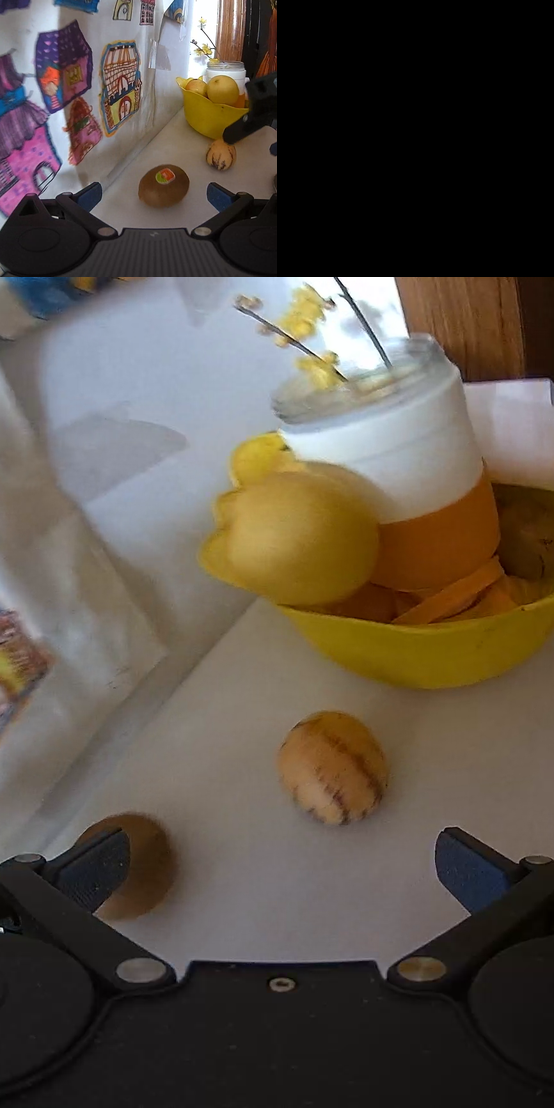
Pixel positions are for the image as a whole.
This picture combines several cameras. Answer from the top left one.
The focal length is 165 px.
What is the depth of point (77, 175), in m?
0.145
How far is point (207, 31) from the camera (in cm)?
33.9
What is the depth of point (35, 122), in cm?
9.5
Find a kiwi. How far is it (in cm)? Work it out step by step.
Position in the image: (164, 191)
Endpoints: (139, 186), (189, 186)
Size in the image = 189 - 139 = 50 px
Real size ≈ 6.0 cm
Distance = focal length × real size / size in the image = 165 × 6.0 / 50 = 19.8 cm
